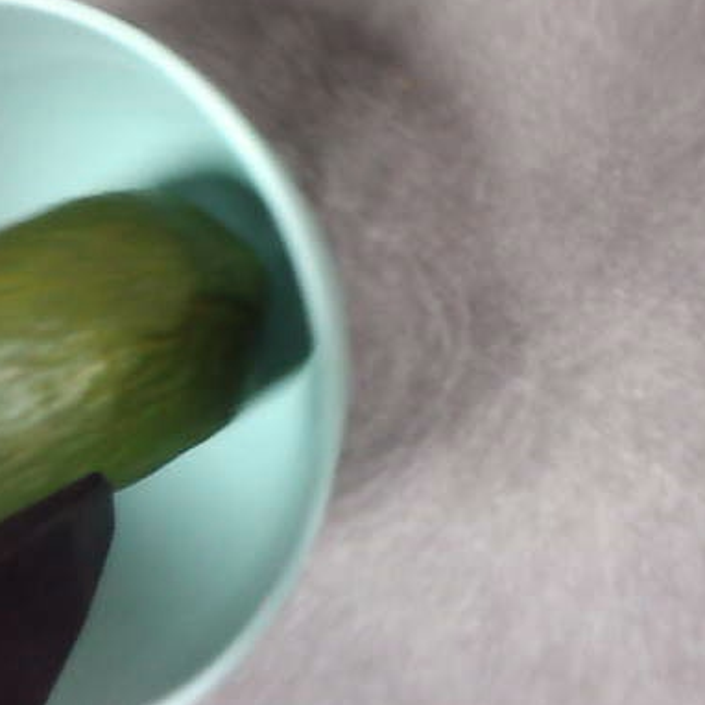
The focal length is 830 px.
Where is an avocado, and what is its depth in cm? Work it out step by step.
Location: (76, 346)
Edge pixels: (6, 230), (109, 481)
Span in pixels = sqrt((109 - 6)**2 + (481 - 230)**2) = 271 px
Physical span ~ 4.5 cm
Depth = focal length * physical span / span in pixels = 830 * 4.5 / 271 = 13.8 cm
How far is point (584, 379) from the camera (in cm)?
16.7
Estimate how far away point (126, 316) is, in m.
0.13
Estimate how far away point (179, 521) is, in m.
0.17
